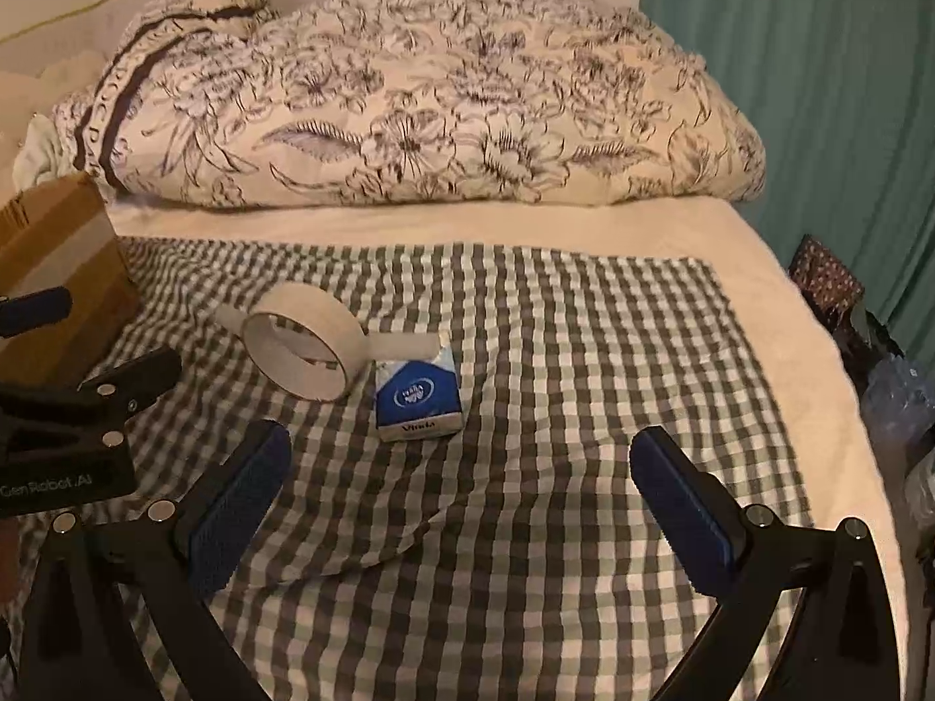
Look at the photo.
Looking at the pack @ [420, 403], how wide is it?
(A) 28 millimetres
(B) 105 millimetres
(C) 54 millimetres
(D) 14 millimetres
C
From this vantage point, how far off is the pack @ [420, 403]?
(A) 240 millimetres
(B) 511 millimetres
A
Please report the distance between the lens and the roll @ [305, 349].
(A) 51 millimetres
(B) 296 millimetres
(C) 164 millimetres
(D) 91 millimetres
B
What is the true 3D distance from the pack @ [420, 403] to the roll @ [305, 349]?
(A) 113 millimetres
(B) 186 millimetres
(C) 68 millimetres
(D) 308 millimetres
A
